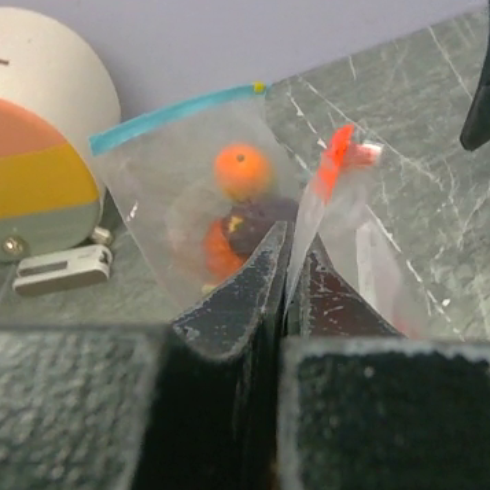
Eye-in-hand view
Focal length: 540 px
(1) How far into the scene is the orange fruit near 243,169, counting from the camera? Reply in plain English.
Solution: The orange fruit near 243,169 has a depth from the camera of 0.515 meters.
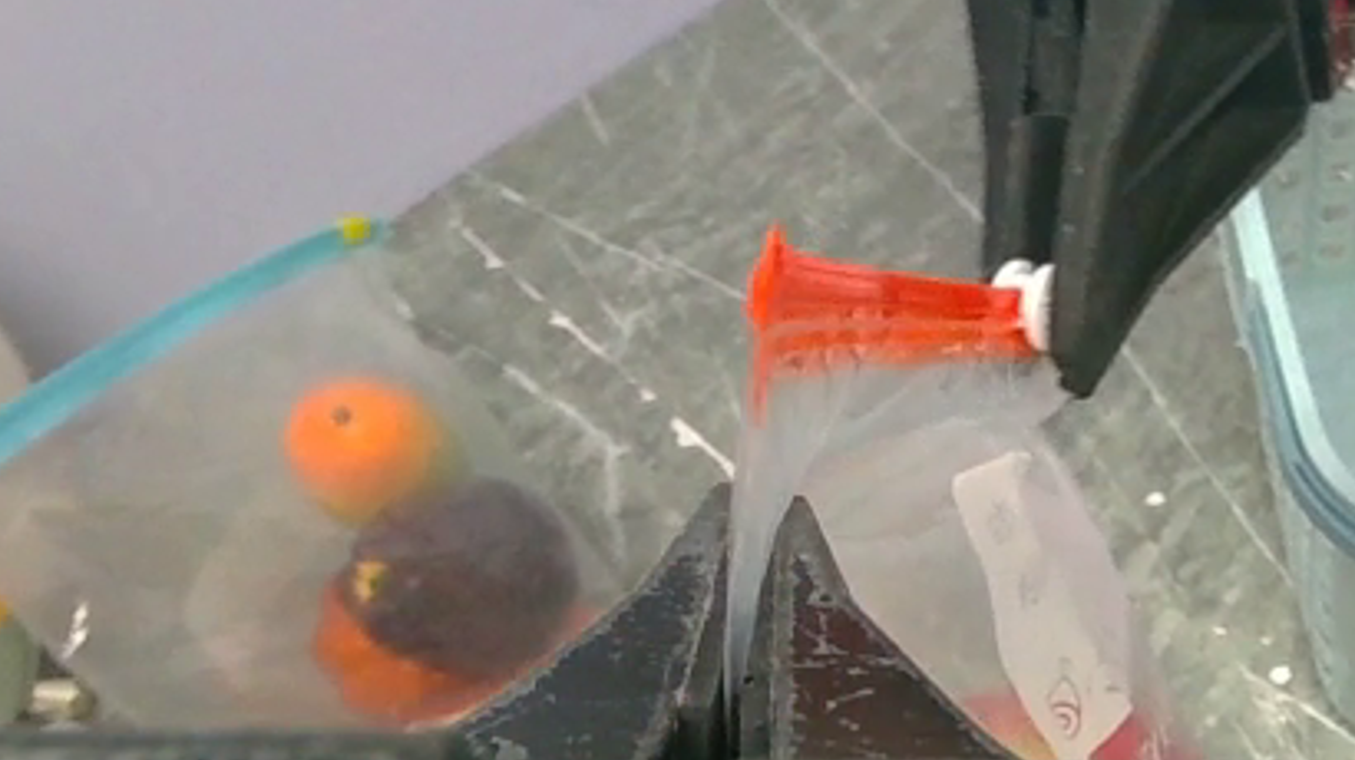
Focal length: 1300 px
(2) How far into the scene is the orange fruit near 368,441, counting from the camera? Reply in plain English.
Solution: The orange fruit near 368,441 has a depth from the camera of 0.492 meters.
